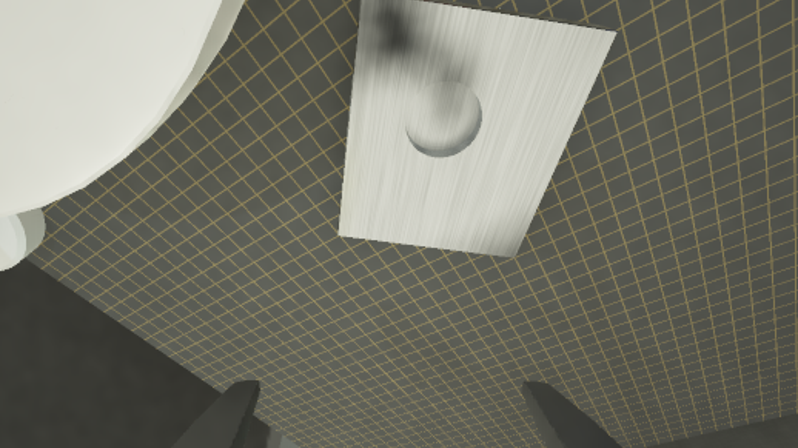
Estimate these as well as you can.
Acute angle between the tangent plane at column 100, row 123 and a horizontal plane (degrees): 63°
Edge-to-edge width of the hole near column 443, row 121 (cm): 3.6 centimetres
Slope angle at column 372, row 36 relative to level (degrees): 0°
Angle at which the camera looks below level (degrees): 57°
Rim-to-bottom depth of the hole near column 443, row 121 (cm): 0.8 centimetres
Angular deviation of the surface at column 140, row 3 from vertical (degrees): 50°
